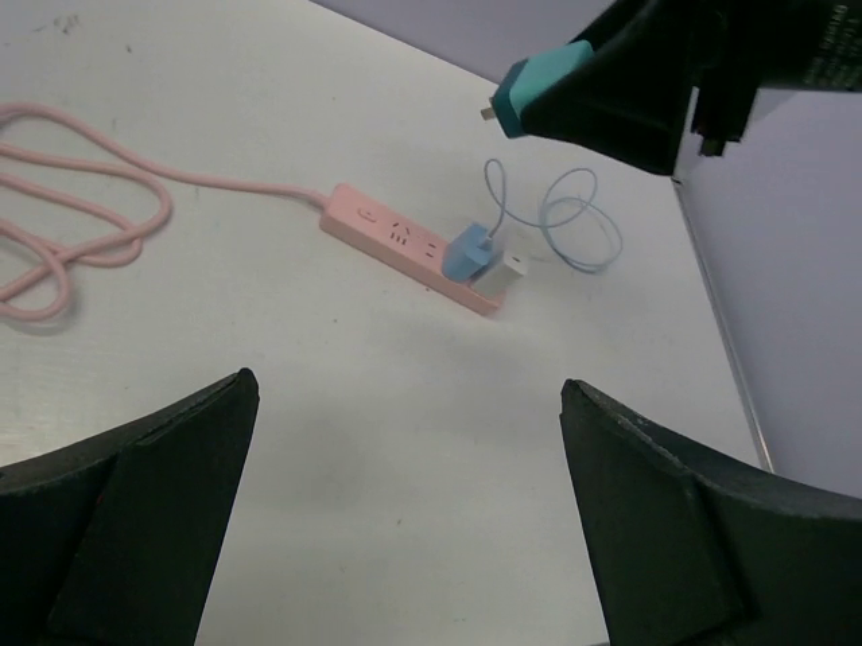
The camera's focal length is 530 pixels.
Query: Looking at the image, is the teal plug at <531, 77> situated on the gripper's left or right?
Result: Right.
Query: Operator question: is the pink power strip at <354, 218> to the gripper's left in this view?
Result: Yes.
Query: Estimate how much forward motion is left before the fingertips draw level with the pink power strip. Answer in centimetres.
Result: Roughly 31.0 centimetres.
